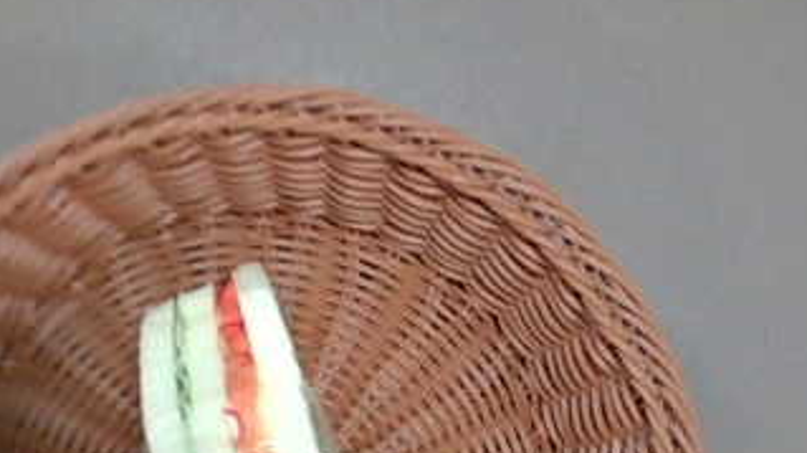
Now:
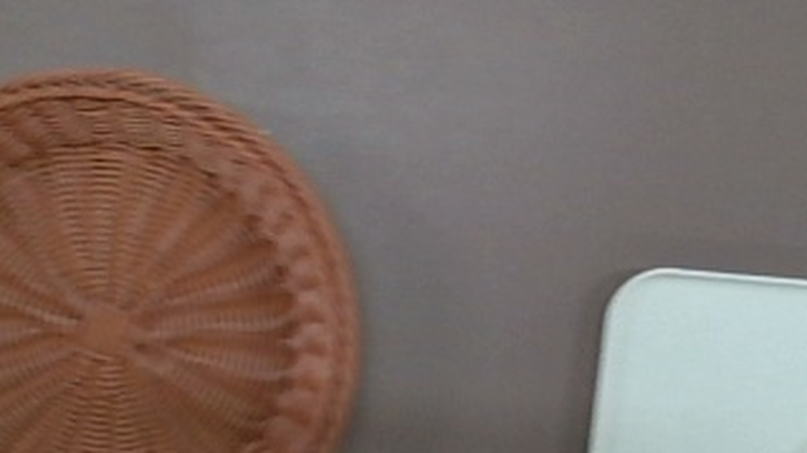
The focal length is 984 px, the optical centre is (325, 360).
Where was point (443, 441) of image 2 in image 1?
out of view
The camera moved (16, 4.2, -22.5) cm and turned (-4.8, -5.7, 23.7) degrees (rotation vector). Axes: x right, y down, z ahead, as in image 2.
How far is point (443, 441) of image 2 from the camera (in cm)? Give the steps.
In image 1: out of view, so can't triangulate
Estimated depth: about 60.6 cm
